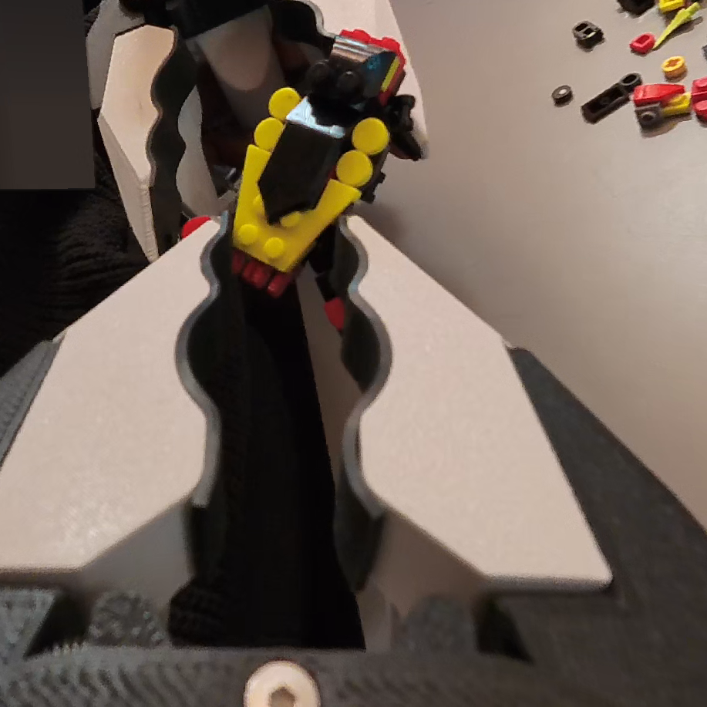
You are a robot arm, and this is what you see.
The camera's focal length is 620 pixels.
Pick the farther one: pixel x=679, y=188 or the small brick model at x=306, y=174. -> Pixel x=679, y=188
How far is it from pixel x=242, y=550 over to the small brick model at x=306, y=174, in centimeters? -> Approx. 11.9cm
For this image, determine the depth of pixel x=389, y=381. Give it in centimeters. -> Approx. 8.9cm
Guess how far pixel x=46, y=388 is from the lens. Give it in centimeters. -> Approx. 8.2cm
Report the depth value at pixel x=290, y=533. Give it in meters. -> Approx. 0.219m
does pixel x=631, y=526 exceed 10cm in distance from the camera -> No
